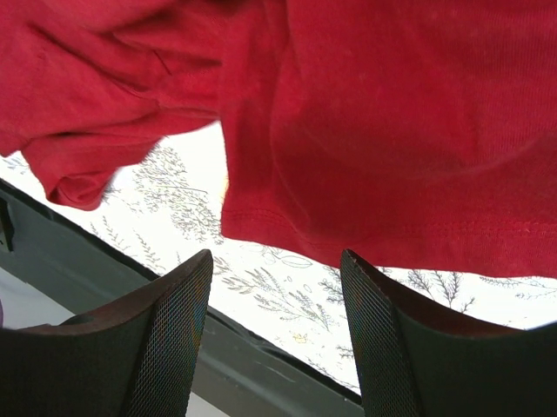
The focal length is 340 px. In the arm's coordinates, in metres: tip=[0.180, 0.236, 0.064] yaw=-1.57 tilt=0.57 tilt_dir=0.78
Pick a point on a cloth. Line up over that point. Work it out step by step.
Cloth: at (389, 126)
Where the gripper would land: (302, 223)
Error right in the image ≈ 0.038 m
Error up in the image ≈ 0.059 m
Image right, in the arm's axes = (cos(yaw), sin(yaw)) = (cos(-1.57), sin(-1.57)) = (0.001, -1.000)
Image up, in the arm's axes = (-sin(yaw), cos(yaw)) = (1.000, 0.001)
Move = error right × image right + error up × image up = 0.038 × (0.001, -1.000) + 0.059 × (1.000, 0.001) = (0.059, -0.038) m
New position = tip + move = (0.180, 0.236) + (0.059, -0.038) = (0.239, 0.198) m
Length of the move = √(0.059² + (-0.038)²) = 0.070 m
Lined up to begin with (within 0.02 m)? 0.070 ≥ 0.02, so no
